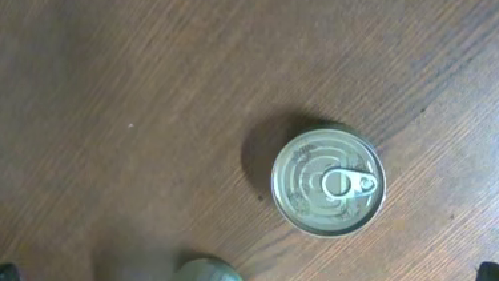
Where along the depth axis is the tin can at (328, 177), counting from the camera in centimetres?
Answer:
approximately 29.1 cm
Do you know how wide the tin can at (328, 177) is in centimetres?
Answer:
approximately 7.5 cm
